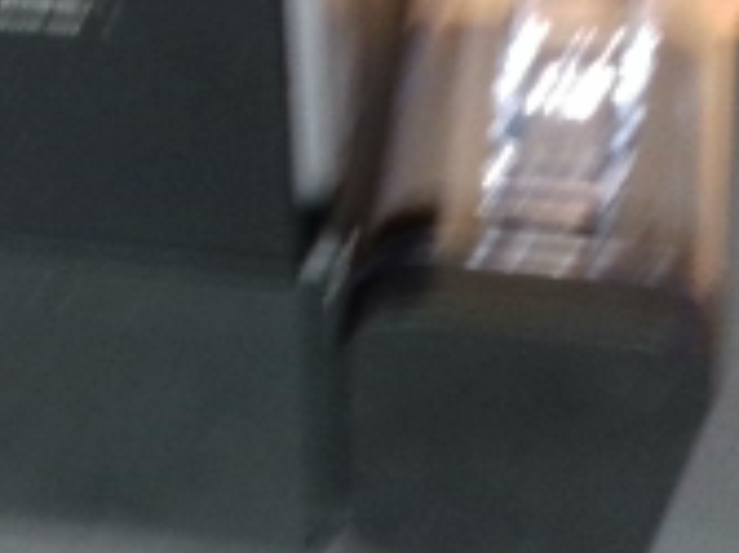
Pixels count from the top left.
- Please tell me the depth of the point at 112,205 as seen from the camera. (Unit: m)
- 0.249m
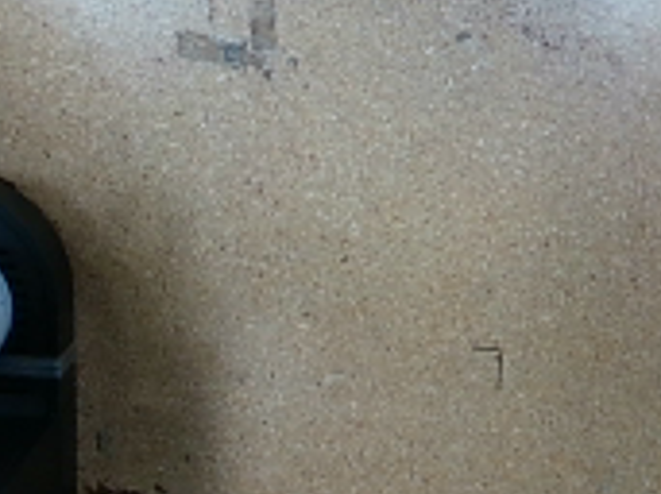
- Please tell me the depth of the point at 450,164 as seen from the camera. (Unit: m)
- 0.537m
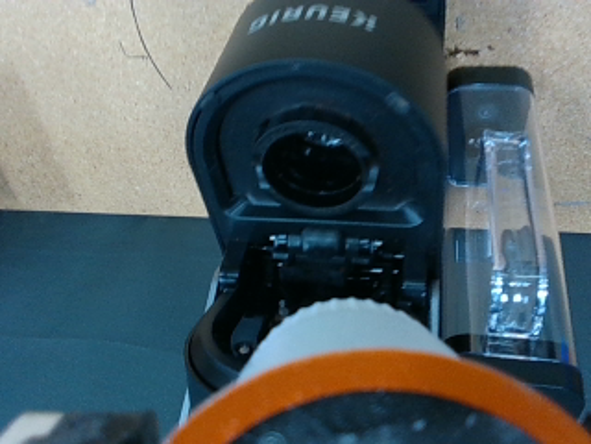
- Please tell me the depth of the point at 37,121 as seen from the camera. (Unit: m)
- 0.653m
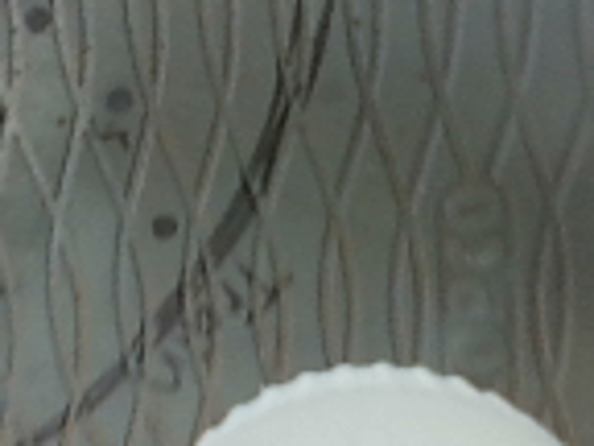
- Please tell me the depth of the point at 228,163 as seen from the camera. (Unit: m)
- 0.175m
